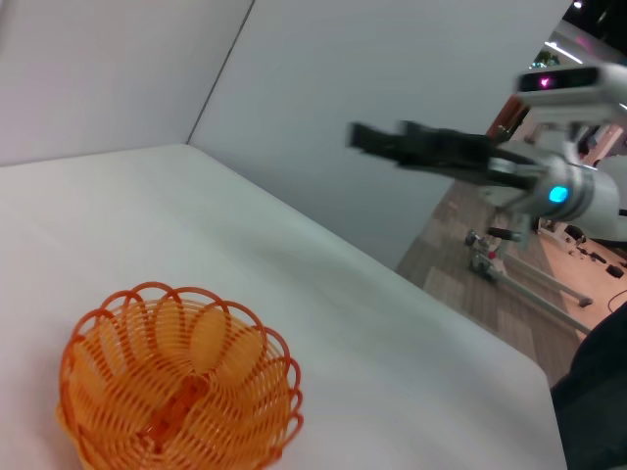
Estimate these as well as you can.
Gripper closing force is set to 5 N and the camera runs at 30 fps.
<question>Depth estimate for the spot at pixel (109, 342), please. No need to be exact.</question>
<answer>367 millimeters, roughly.</answer>
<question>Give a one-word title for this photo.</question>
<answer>Basket</answer>
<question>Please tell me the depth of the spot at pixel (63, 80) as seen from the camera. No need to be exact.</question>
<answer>Maybe 535 millimeters.</answer>
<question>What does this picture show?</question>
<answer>An orange woven basket with something reddish inside sits on a white table, with a blurry robot arm and gripper off to the right.</answer>
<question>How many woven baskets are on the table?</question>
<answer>There is one woven basket.</answer>
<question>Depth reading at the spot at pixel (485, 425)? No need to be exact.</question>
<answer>Looks like 549 millimeters.</answer>
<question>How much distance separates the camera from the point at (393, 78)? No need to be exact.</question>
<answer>748 millimeters or so.</answer>
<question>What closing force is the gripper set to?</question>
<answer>5 N</answer>
